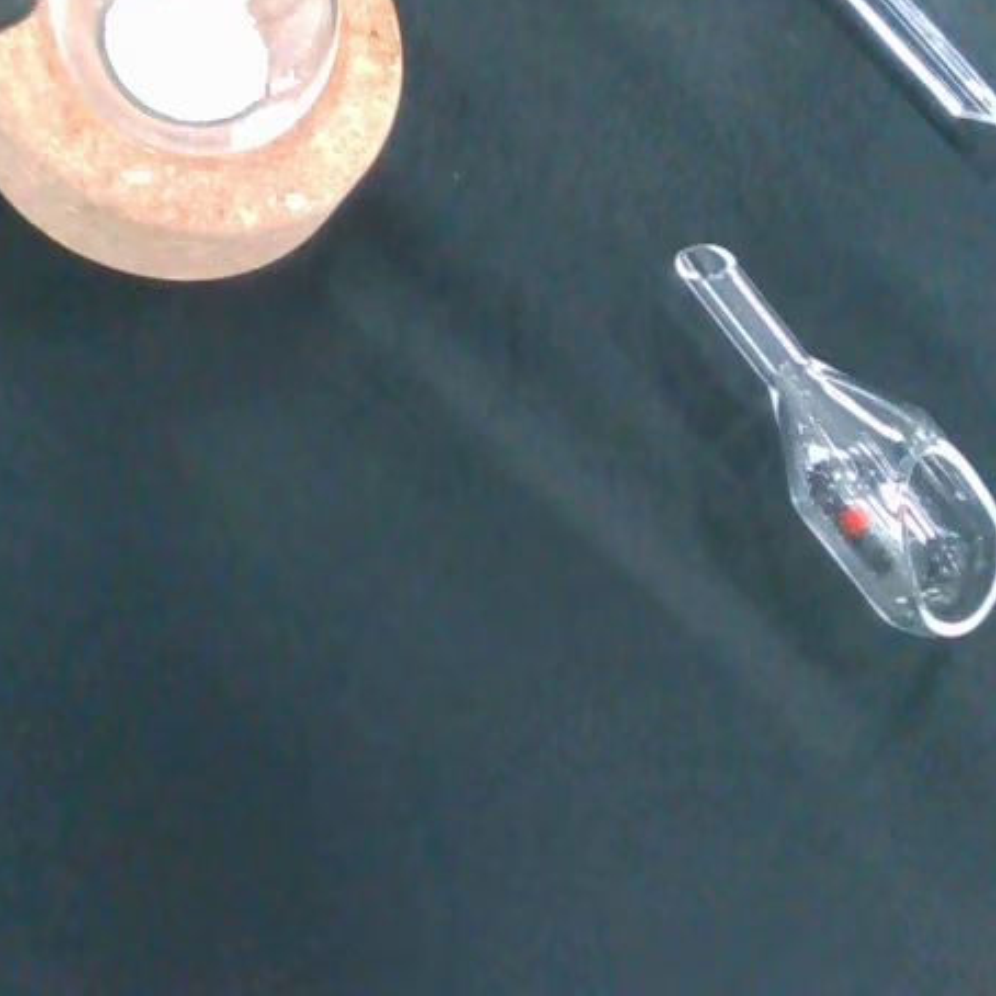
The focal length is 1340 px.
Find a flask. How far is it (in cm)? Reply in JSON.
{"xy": [198, 34], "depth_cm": 23.7}
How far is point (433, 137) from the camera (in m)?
0.288
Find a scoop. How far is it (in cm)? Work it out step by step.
Location: (854, 457)
Opposite edges: (689, 249), (986, 616)
Size in pixels = sqrt((986 - 689)^2 + (616 - 249)^2) = 472 px
True size ≈ 10.7 cm
Distance = focal length * true size / size in pixels = 1340 * 10.7 / 472 = 30.4 cm
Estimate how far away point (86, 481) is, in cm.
24.6
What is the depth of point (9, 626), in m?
0.237
